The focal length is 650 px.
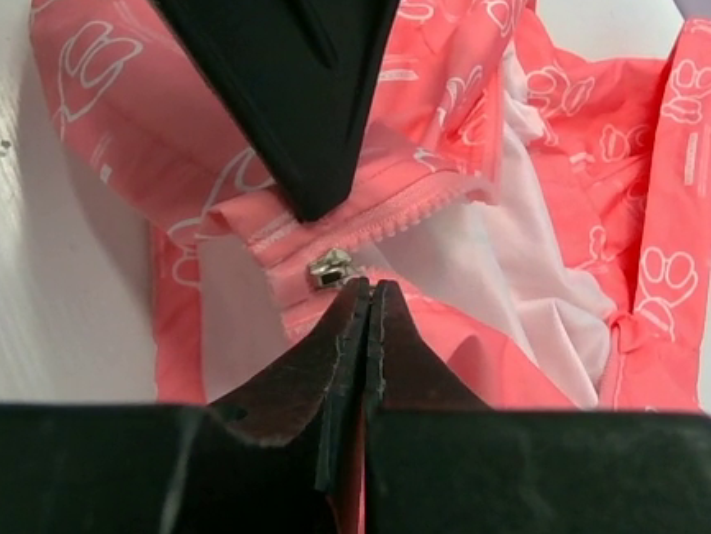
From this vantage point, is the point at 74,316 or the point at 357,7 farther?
the point at 74,316

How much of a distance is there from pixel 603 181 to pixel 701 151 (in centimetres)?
7.0

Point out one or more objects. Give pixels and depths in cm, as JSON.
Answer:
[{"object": "slider", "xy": [330, 268], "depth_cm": 16.7}]

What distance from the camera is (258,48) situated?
0.407 feet

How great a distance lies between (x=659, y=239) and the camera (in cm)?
42.7

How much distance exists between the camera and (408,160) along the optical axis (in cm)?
17.5

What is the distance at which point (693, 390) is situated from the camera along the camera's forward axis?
0.410 meters

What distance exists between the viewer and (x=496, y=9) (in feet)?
1.121

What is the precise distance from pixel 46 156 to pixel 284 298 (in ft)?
0.620

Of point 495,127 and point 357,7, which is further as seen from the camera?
point 495,127

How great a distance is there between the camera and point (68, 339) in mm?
286

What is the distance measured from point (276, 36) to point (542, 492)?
0.111 meters

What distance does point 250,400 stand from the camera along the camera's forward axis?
82 mm

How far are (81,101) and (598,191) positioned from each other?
0.358m

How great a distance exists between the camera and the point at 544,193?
0.429 metres

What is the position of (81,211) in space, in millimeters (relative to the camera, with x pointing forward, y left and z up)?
(303, 126, 26)

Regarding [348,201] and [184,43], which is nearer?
[184,43]

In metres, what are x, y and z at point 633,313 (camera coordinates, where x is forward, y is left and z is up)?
(0.411, -0.180, -0.030)
